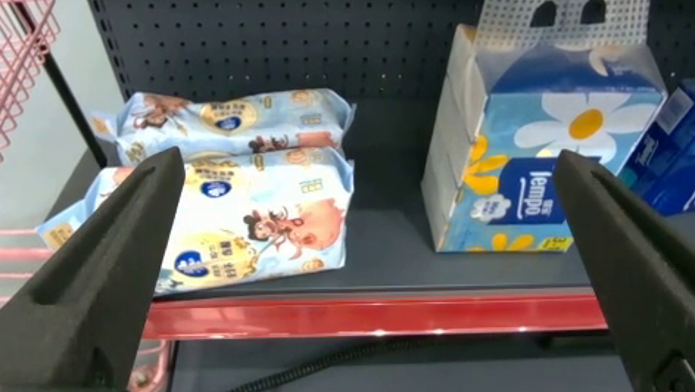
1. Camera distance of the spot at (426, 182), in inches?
20.4 inches
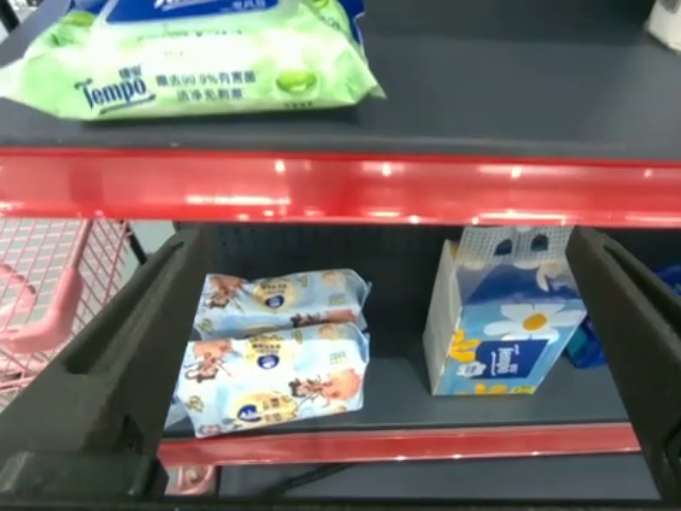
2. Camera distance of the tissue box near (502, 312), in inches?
18.6 inches
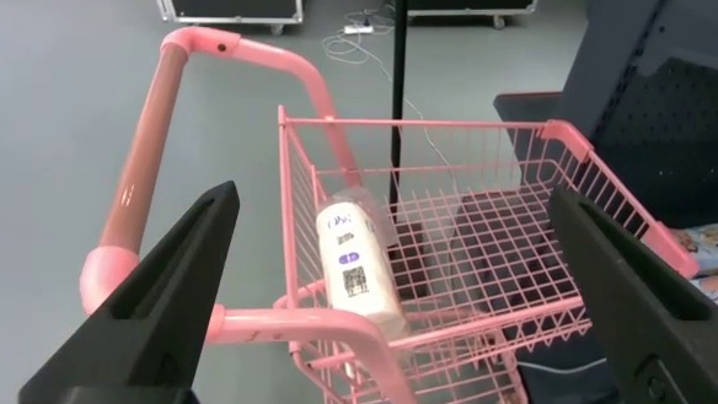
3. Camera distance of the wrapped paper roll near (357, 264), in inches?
17.6 inches
